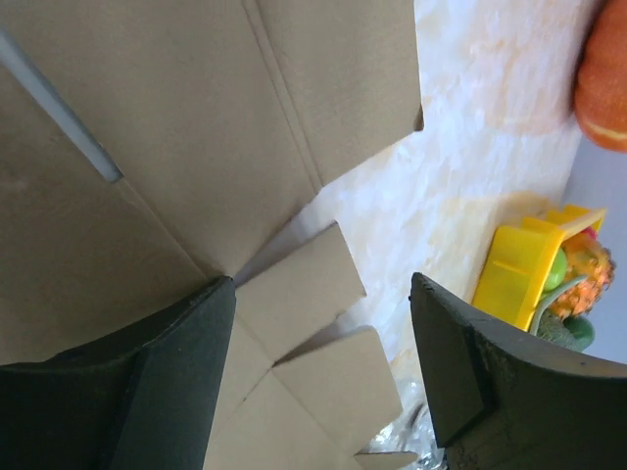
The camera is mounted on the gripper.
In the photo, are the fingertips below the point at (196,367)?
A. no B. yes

A.

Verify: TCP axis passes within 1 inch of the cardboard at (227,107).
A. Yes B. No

B.

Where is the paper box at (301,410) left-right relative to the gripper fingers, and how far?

left by 0.4 inches

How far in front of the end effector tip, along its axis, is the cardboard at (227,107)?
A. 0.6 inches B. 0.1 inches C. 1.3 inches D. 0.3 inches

C.

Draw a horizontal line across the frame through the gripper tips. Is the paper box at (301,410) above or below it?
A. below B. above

A.

